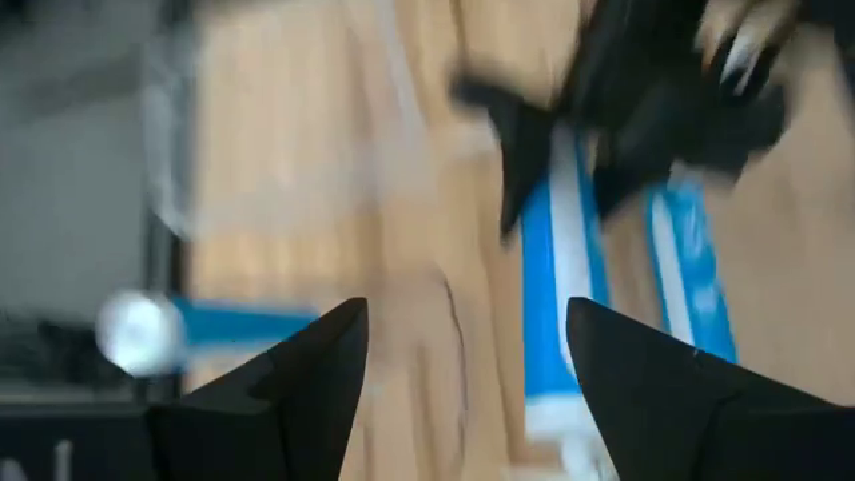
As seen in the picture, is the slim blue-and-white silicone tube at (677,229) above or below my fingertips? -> above
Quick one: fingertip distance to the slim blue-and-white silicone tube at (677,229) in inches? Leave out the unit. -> 13
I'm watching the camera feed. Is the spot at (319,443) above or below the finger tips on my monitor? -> below
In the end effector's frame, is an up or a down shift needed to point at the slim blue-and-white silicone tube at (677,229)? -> down
